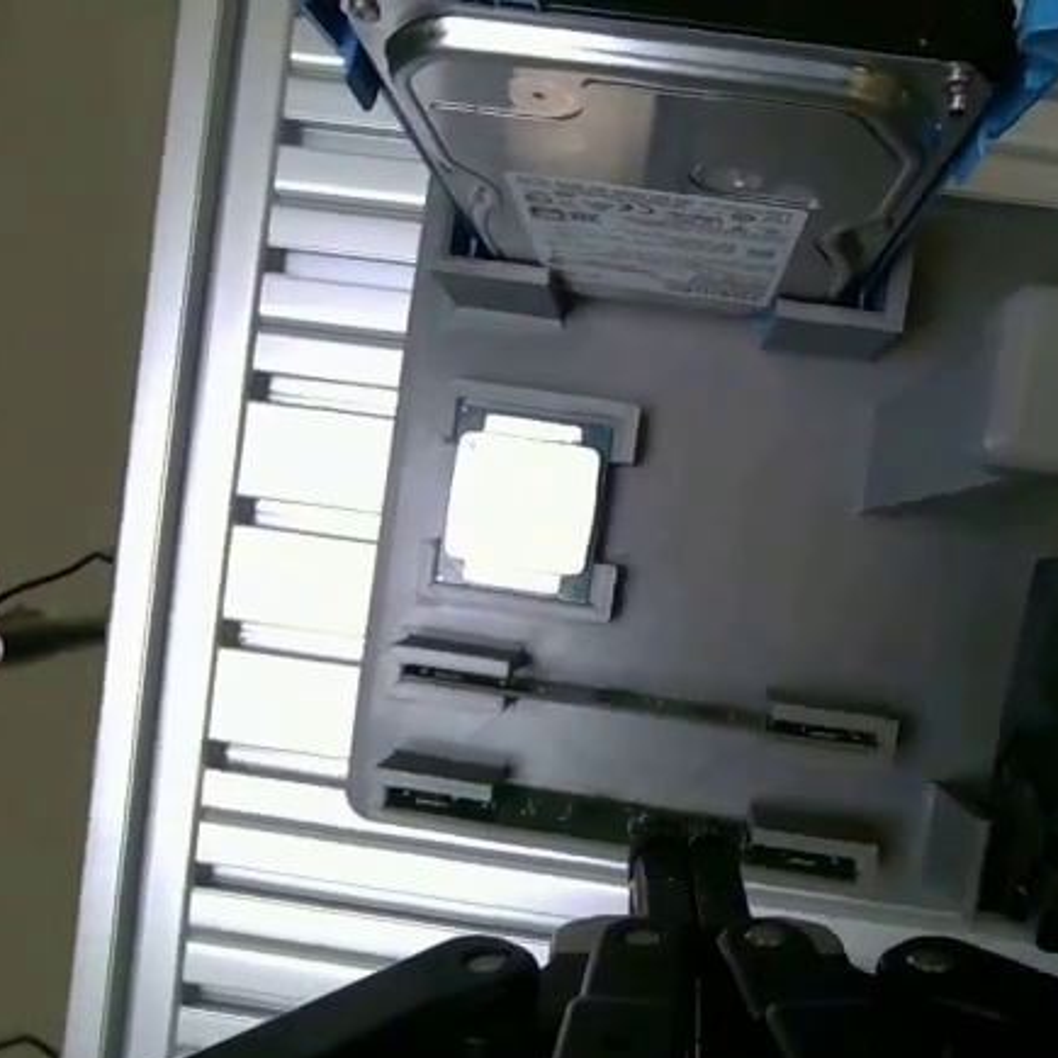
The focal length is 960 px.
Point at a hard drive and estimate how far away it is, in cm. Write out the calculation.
Pixel: (738, 156)
Edges: (424, 154), (957, 154)
Size in the image = 957 - 424 = 533 px
True size: about 9.9 cm
Distance from the camera = focal length * true size / size in the image = 960 * 9.9 / 533 = 17.8 cm
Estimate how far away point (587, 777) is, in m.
0.289
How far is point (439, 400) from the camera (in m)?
0.288
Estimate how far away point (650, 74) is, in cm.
14.5
